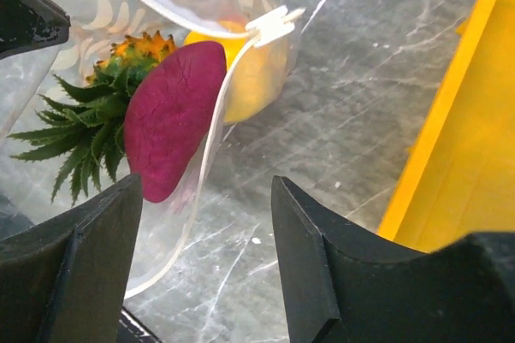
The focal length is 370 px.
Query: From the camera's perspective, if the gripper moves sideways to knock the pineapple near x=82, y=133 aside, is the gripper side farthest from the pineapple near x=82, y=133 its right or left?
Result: right
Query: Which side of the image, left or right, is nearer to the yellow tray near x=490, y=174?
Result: right
